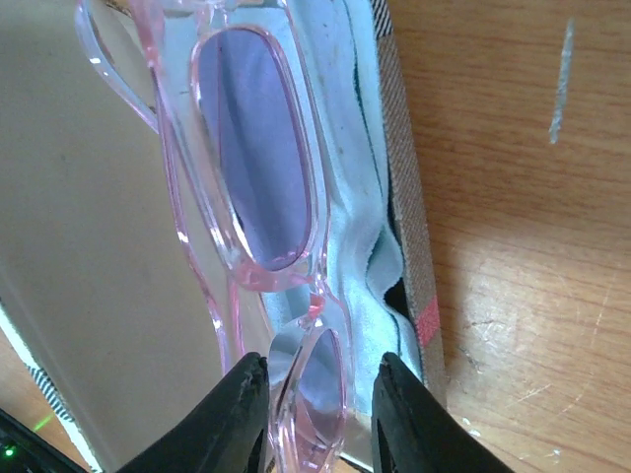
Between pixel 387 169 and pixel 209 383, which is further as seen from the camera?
pixel 209 383

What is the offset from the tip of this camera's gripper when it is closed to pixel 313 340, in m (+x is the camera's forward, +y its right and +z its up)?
(0.026, -0.002, -0.001)

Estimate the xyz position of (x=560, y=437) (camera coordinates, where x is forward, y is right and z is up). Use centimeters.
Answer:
(11.8, 7.6, -6.3)

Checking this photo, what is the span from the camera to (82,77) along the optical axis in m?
0.095

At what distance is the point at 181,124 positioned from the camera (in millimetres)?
109

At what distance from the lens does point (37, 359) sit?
0.082m

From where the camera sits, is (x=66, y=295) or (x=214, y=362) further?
(x=214, y=362)

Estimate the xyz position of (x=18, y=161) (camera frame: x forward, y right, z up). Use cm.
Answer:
(8.4, -6.5, 1.6)

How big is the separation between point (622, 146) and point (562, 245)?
25 mm

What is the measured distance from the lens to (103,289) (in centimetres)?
9.7

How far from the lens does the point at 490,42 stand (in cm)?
8.2

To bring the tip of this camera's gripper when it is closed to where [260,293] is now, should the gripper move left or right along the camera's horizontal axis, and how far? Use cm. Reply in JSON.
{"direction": "left", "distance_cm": 1.9}

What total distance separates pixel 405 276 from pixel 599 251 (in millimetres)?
45

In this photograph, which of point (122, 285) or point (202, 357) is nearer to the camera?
point (122, 285)

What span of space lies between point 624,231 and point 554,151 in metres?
0.024

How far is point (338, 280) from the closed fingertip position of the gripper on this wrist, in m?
0.027

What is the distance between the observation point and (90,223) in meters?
0.095

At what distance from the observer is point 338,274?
11.4cm

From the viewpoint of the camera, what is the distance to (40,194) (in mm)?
86

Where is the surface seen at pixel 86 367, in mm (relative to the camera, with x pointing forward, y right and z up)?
(90, -54, -31)

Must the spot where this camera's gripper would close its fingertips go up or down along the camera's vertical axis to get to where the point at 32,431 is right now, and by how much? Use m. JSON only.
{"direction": "down", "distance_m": 0.189}

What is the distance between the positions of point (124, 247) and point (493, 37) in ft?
0.336

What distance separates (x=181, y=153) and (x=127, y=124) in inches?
0.63

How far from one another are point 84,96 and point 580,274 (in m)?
0.131

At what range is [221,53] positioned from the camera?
10.0cm
